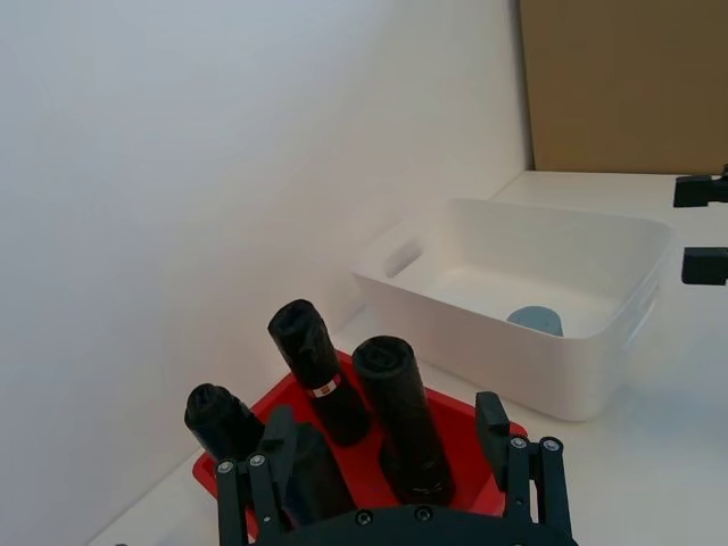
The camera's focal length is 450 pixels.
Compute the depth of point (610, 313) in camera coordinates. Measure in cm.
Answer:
Roughly 50.1 cm from the viewpoint.
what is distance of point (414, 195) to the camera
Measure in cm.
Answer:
70.1 cm or so.
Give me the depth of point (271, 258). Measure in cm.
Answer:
I'd say 53.5 cm.
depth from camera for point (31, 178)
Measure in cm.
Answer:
That's 35.9 cm.
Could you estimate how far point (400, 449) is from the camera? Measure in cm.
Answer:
Around 32.7 cm.
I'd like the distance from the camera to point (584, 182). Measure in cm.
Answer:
Estimated at 81.4 cm.
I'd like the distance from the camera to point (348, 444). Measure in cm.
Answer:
43.8 cm from the camera.
